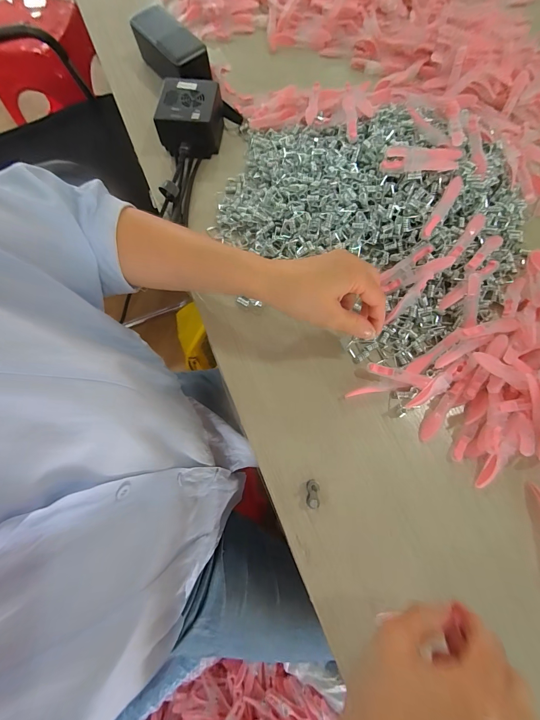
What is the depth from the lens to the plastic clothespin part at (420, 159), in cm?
34.3
